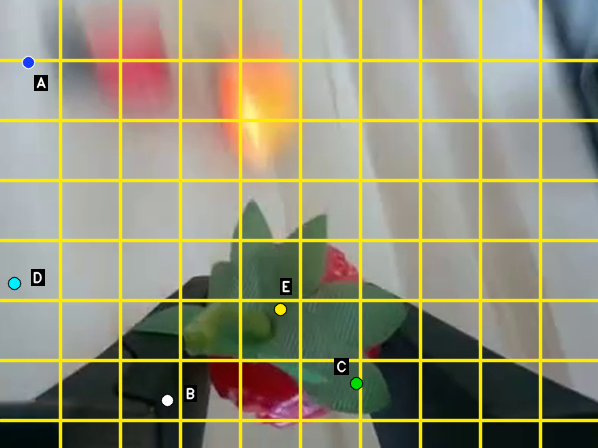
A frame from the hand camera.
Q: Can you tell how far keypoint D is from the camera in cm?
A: About 14.1 cm
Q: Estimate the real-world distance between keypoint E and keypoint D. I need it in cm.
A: About 10.0 cm
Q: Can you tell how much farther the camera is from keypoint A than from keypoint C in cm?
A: About 8.0 cm
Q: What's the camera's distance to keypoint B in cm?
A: About 6.3 cm
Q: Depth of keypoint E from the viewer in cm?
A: About 8.3 cm
